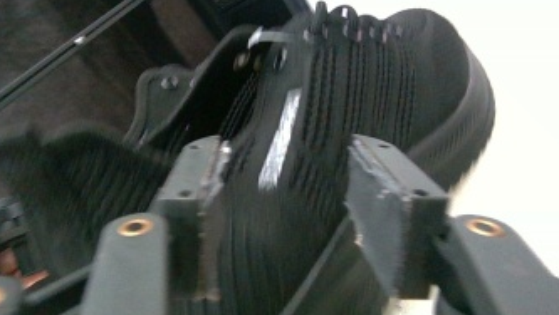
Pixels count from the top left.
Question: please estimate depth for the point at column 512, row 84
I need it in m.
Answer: About 0.480 metres

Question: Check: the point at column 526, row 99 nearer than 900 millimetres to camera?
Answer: Yes

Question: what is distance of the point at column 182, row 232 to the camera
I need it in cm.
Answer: About 7.9 centimetres

